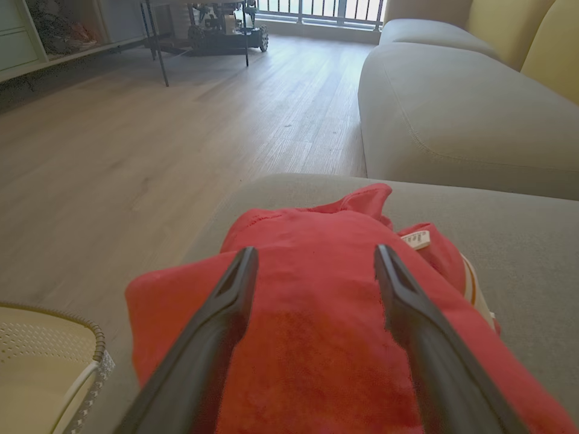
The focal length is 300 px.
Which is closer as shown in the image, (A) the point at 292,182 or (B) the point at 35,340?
(A) the point at 292,182

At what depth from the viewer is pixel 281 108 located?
146.0 cm

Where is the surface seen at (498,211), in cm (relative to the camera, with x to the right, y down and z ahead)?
(23.5, -0.6, 31.3)

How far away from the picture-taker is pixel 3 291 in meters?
0.690

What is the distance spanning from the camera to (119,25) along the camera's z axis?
181.8 centimetres

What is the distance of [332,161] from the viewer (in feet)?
3.599

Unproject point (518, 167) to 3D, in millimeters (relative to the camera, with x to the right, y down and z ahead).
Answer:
(427, -93, 510)

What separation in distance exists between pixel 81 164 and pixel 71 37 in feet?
3.733

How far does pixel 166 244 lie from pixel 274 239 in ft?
2.366

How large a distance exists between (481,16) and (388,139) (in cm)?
161.8

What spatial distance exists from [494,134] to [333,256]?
0.581 metres

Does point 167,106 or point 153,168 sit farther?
point 167,106

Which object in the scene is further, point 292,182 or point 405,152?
point 405,152

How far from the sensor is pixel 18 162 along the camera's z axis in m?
1.085

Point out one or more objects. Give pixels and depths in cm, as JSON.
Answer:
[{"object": "cream basket", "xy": [0, 361], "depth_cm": 54.1}]

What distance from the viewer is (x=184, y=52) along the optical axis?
2.177 meters

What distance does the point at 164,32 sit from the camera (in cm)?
235.9

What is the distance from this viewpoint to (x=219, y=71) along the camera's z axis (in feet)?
6.259
